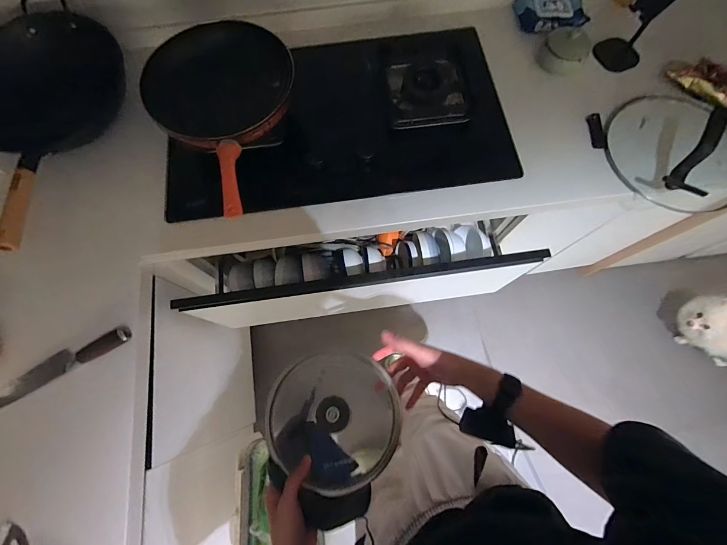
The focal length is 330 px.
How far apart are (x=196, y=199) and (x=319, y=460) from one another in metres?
0.58

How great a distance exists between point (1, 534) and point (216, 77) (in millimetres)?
926

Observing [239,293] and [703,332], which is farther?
[703,332]

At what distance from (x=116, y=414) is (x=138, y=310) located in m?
0.19

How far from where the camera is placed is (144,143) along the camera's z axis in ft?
2.33

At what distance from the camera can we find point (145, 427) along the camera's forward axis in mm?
624

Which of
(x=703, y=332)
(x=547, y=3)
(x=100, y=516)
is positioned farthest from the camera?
(x=703, y=332)

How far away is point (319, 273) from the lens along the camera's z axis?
874 mm

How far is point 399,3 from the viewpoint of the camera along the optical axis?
93.4 cm

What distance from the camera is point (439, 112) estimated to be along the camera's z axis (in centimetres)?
76.4

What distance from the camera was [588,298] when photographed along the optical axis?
1738 mm

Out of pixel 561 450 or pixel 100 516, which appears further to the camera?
pixel 100 516

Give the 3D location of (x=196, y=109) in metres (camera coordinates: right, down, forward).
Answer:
(-0.377, -0.368, 0.741)

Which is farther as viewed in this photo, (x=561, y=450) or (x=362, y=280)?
(x=362, y=280)

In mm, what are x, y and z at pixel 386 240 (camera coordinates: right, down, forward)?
(71, -98, 1026)

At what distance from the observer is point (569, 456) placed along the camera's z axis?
40.3cm

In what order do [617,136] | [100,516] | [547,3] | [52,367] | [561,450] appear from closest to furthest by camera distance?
[561,450] < [100,516] < [52,367] < [617,136] < [547,3]

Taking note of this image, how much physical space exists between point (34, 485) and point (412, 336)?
119.1 centimetres

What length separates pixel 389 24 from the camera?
37.51 inches

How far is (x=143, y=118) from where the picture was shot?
0.72 meters

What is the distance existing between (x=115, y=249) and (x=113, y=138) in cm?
24.7

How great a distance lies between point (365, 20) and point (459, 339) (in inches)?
52.36

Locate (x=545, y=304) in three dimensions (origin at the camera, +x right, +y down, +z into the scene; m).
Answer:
(1.053, 0.185, 1.910)
